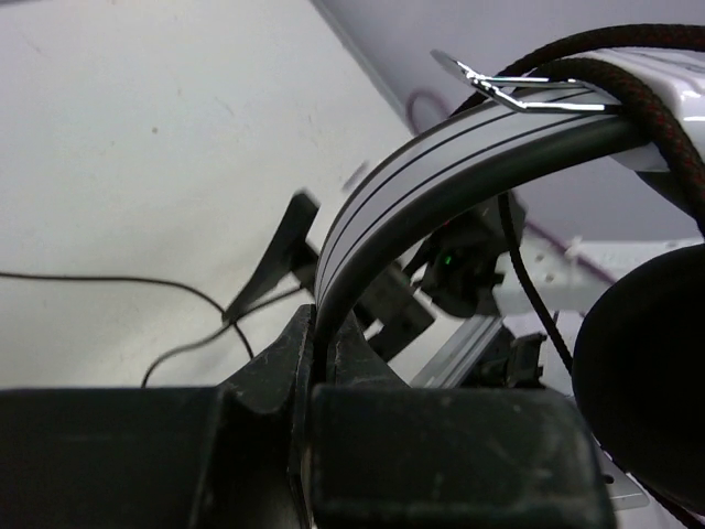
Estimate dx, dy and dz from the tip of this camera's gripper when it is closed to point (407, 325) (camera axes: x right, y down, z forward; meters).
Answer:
(0.051, 0.025, 0.166)

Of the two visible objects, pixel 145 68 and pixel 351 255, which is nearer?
pixel 351 255

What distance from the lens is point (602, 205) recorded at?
68.8 centimetres

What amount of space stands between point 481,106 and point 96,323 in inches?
19.40

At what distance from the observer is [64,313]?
0.465 meters

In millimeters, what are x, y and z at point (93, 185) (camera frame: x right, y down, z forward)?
(-306, -101, 522)

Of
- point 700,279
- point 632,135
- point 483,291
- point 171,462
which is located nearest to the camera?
point 171,462

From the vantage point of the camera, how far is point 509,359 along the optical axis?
1.989 ft

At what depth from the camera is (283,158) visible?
659 mm

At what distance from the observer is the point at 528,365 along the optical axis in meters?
0.565

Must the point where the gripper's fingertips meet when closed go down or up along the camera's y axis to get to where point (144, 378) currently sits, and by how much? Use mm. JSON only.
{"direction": "down", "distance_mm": 105}

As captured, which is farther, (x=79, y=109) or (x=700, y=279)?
(x=79, y=109)

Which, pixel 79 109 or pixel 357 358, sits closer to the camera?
pixel 357 358

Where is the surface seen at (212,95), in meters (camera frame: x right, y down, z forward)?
(-0.197, -0.258, 0.640)

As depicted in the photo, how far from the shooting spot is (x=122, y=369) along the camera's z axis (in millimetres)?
472

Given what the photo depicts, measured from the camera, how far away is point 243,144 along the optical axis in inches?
25.04

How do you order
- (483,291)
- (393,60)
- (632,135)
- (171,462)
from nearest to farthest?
(171,462) < (632,135) < (483,291) < (393,60)

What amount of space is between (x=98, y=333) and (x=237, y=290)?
0.538 feet

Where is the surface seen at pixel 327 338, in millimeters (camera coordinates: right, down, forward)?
(-4, 18, 110)

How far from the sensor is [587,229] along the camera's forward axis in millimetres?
721

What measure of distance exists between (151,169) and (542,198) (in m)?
0.624

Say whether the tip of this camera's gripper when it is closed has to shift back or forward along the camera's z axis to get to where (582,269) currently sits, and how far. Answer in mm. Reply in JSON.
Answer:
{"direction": "forward", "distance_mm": 217}

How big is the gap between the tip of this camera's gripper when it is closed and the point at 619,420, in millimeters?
116

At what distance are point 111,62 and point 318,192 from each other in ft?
1.099

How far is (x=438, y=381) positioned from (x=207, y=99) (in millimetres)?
535

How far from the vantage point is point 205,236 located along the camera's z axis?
564mm

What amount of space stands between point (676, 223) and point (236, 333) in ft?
2.128
